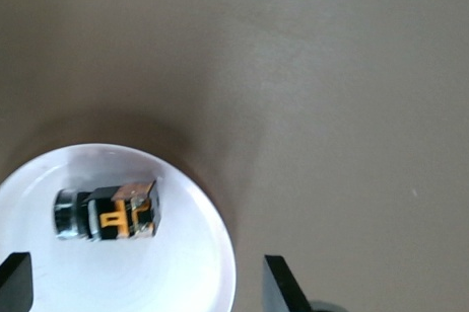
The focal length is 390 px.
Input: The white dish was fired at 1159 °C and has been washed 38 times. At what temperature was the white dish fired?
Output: The white dish was fired at 1159 °C.
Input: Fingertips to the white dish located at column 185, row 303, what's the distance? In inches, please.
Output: ~5.7 inches
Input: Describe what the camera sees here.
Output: A round white dish sits on a plain brownish-grey surface, partly cut off by the left edge of the view. A small black and orange part with clear plastic and a silvery end lies in the dish. Two dark gripper fingers show along the bottom.
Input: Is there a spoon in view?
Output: No, there isn't one.
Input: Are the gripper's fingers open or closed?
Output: Open, with a gap between them.
